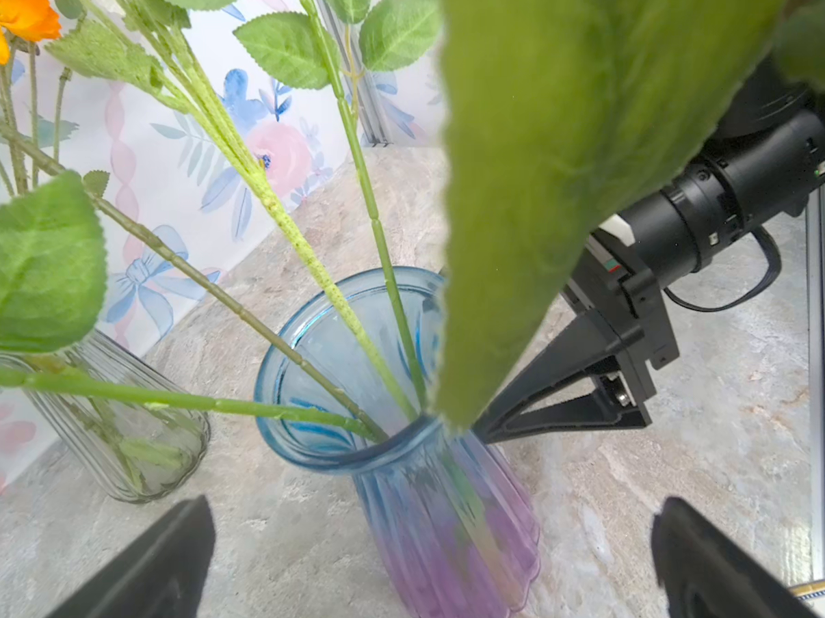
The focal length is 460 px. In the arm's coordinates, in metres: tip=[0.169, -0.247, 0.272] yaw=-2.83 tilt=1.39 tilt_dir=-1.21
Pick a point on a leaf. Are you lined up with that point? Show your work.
Leaf: pixel (14, 278)
Spot straight below the gripper: below the picture
Offset right in the picture ≈ -0.082 m
Offset up in the picture ≈ 0.034 m
Picture right, in the arm's axes = (cos(yaw), sin(yaw)) = (cos(-2.83), sin(-2.83)) = (-0.952, -0.307)
Picture up, in the arm's axes = (-sin(yaw), cos(yaw)) = (0.307, -0.952)
Move = offset right × picture right + offset up × picture up = -0.082 × (-0.952, -0.307) + 0.034 × (0.307, -0.952) = (0.089, -0.007) m
Target = tip + move = (0.169, -0.247) + (0.089, -0.007) = (0.258, -0.254) m
Length of the move = √(0.089² + (-0.007)²) = 0.089 m
Lined up (within 0.02 m)? 0.089 ≥ 0.02, so no
